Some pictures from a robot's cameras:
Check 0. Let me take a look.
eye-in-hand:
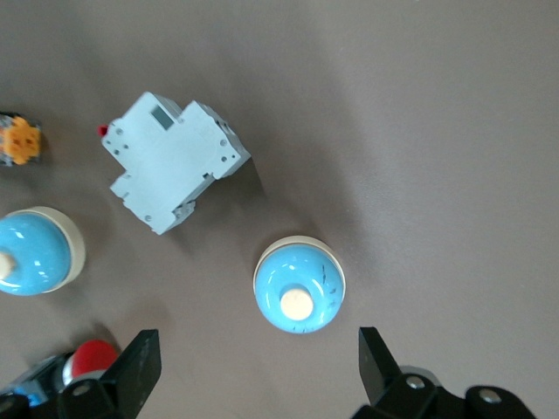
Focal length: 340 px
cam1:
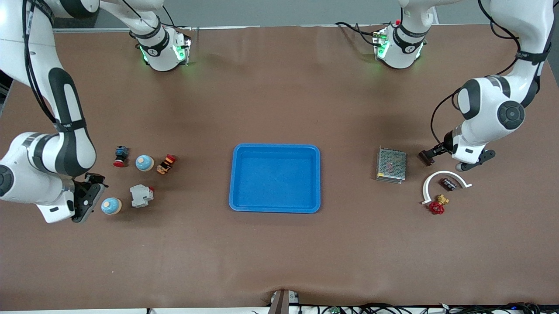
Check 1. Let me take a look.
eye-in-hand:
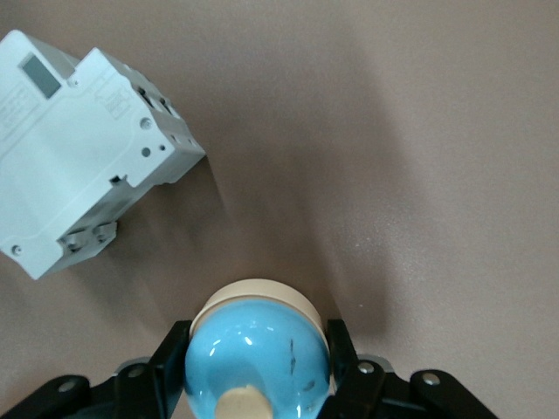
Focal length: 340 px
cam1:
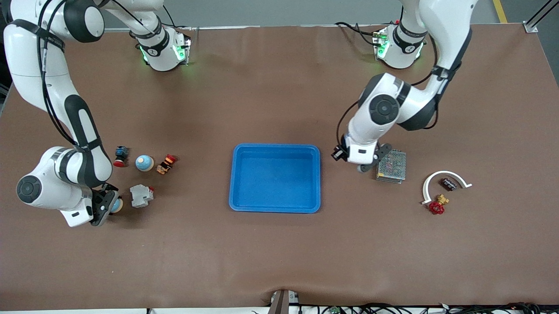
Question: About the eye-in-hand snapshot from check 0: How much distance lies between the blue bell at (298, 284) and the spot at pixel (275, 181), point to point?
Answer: About 0.072m.

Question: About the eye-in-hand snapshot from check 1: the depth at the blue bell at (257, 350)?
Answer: About 0.115m.

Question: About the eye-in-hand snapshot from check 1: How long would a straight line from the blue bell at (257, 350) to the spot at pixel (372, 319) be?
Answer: About 0.059m.

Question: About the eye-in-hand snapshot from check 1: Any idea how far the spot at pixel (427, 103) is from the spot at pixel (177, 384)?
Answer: About 0.148m.

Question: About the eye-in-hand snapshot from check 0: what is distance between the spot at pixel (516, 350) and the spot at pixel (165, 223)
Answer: About 0.257m.

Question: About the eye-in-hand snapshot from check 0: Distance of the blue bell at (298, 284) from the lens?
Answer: About 0.205m.

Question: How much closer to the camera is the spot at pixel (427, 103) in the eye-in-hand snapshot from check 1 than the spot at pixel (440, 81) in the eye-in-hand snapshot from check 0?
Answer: 0.076m.

